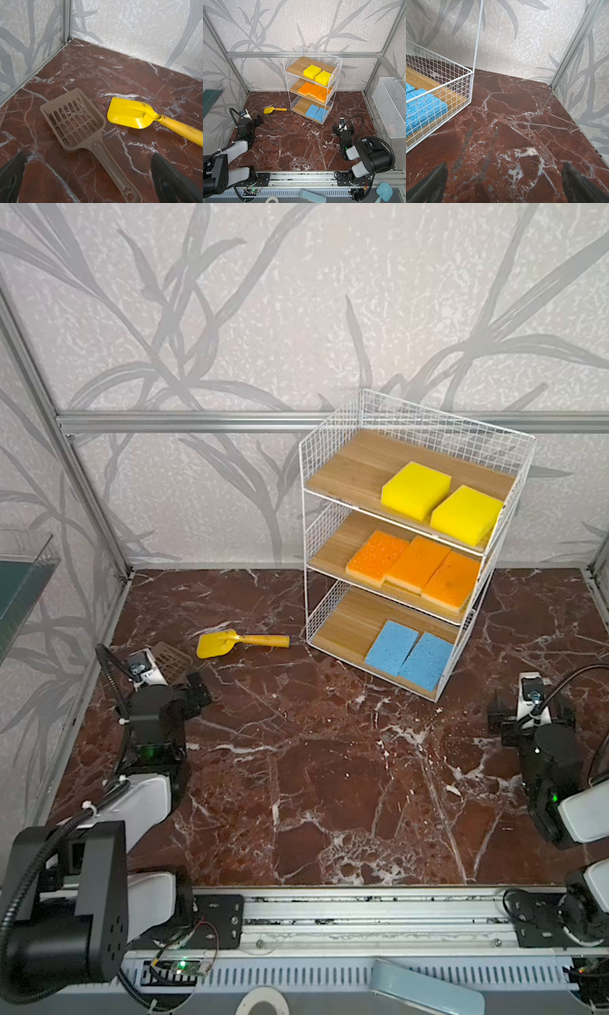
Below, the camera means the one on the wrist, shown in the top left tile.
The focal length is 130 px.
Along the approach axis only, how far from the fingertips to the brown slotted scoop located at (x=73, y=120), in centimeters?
13.8 cm

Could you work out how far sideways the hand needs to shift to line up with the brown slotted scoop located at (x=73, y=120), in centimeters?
2.5 cm to the left

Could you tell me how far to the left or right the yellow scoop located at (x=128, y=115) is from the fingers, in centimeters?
8.4 cm to the right

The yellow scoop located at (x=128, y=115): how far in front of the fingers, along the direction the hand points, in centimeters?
14.1 cm

